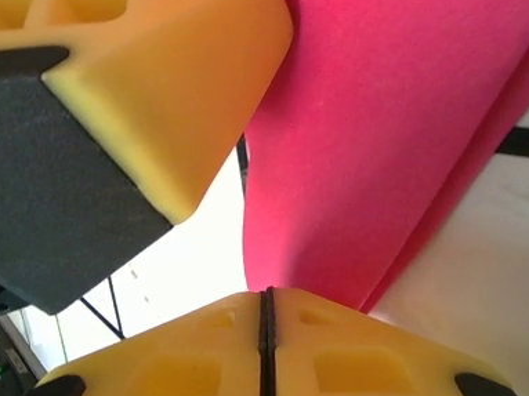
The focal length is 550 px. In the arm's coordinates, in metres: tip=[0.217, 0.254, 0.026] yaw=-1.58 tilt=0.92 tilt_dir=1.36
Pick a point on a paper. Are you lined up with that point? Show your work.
Paper: at (437, 31)
Going straight down, the gripper lands at: (327, 287)
Offset right in the picture ≈ 0.019 m
Offset up in the picture ≈ 0.050 m
Picture right, in the arm's axes = (cos(yaw), sin(yaw)) = (cos(-1.58), sin(-1.58)) = (-0.009, -1.000)
Picture up, in the arm's axes = (-sin(yaw), cos(yaw)) = (1.000, -0.009)
Move = offset right · picture right + offset up · picture up = 0.019 · (-0.009, -1.000) + 0.050 · (1.000, -0.009) = (0.050, -0.019) m
New position = tip + move = (0.217, 0.254) + (0.050, -0.019) = (0.267, 0.235) m
Distance to move = √(0.050² + (-0.019)²) = 0.053 m
Lined up (within 0.02 m)? 0.053 ≥ 0.02, so no
